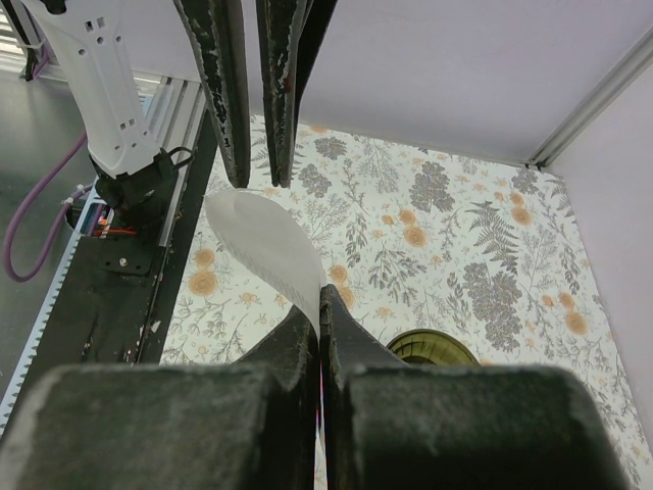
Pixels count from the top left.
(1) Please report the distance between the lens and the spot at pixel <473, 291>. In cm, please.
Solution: 65.5 centimetres
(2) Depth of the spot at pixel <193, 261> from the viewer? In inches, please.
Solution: 22.9 inches
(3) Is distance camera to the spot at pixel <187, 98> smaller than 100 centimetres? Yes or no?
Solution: yes
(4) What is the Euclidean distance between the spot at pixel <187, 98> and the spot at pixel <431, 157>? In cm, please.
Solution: 48.0 centimetres
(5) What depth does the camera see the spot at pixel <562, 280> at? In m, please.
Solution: 0.706 metres
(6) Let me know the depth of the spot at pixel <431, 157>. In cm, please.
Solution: 79.4 centimetres
